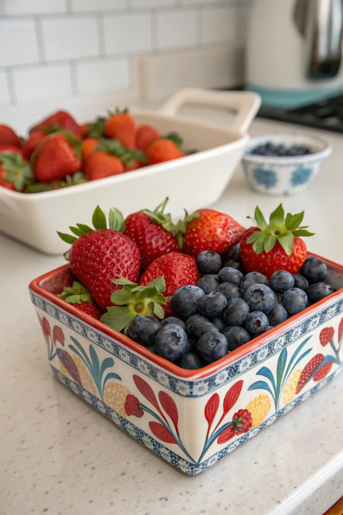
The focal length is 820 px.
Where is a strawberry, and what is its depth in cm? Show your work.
Position in the image: (102, 255)
Opposite edges: (97, 207), (105, 309)
Apparent span = √((105 − 97)² + (309 − 207)²) = 102 px
Physical span ≈ 5.2 cm
Distance from the camera = focal length × physical span / apparent span = 820 × 5.2 / 102 = 41.8 cm
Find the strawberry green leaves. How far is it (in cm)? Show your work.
Position in the image: (96, 224)
Opposite edges: (59, 237), (122, 215)
Apparent span = √((122 − 59)² + (237 − 215)²) = 67 px
Physical span ≈ 3.6 cm
Distance from the camera = focal length × physical span / apparent span = 820 × 3.6 / 67 = 44.1 cm
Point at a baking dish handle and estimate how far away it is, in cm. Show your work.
Position in the image: (217, 100)
Opposite edges: (168, 99), (258, 109)
Apparent span = √((258 − 168)² + (109 − 99)²) = 91 px
Physical span ≈ 7.8 cm
Distance from the camera = focal length × physical span / apparent span = 820 × 7.8 / 91 = 70.3 cm
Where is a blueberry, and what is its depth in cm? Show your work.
Position in the image: (171, 342)
Opposite edges: (169, 360), (173, 324)
Apparent span = √((173 − 169)² + (360 − 324)²) = 36 px
Physical span ≈ 1.6 cm
Distance from the camera = focal length × physical span / apparent span = 820 × 1.6 / 36 = 36.4 cm
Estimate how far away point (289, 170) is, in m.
0.67
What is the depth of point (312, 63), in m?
0.95
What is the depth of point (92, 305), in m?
0.42
